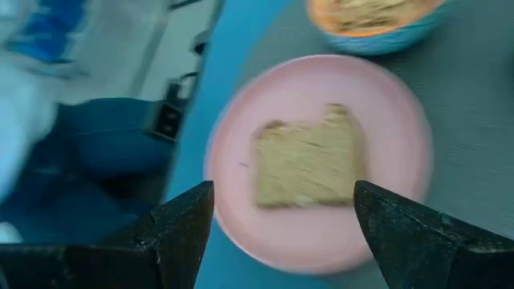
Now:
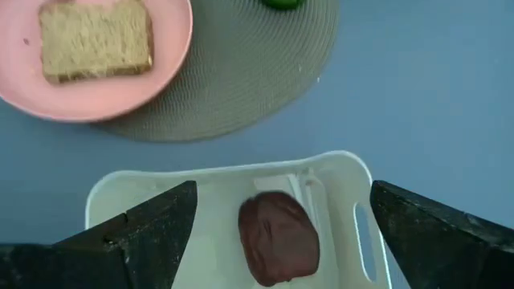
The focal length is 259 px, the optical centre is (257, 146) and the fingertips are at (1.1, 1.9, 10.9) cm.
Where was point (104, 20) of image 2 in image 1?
[312, 144]
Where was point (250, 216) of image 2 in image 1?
out of view
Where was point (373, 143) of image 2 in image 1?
out of view
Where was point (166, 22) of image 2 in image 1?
[382, 141]
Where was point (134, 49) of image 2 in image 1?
[344, 177]
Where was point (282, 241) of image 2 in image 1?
out of view
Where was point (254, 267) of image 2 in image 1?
out of view
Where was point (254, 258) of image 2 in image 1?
out of view
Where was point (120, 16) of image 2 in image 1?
[329, 139]
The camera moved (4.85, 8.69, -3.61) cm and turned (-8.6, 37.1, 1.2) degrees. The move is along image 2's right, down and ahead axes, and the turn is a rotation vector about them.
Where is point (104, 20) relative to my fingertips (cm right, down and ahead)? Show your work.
Same point in image 1: (312, 144)
Lens distortion: small
Without the rotation = (312, 144) rotated by (8.6, -37.1, -1.2) degrees = (134, 102)
Shift in y = 102 − 20 = 82 px
Pixels from centre = 102 − 146 = -44 px
Depth = (focal length × move down − pixels from centre × move ahead) ÷ shift = (259 × 8.69 − (-44) × (-3.61)) ÷ 82 = (2250.71 − 158.84) ÷ 82 = 2091.87 ÷ 82 = 25.5 cm
Right of the camera ≈ -15.2 cm
Down from the camera ≈ -12.5 cm
Offset = (right, down, depth) − fingertips = (-15.2, -12.5, 25.5) − (1.1, 1.9, 10.9) = (-16.3, -14.4, 14.6) cm
Between the fingers? no
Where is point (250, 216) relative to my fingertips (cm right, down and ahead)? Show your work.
Same point in image 1: out of view, so can't triangulate
Depth ≈ 20.5 cm
Right of the camera = (x − centre x) × depth ÷ focal length = (250 − 257) × 20.5 ÷ 259 = -0.6 cm
Down from the camera = (y − centre y) × depth ÷ focal length = (216 − 146) × 20.5 ÷ 259 = 5.5 cm
Offset = (right, down, depth) − fingertips = (-0.6, 5.5, 20.5) − (1.1, 1.9, 10.9) = (-1.7, 3.6, 9.6) cm
Between the fingers? no
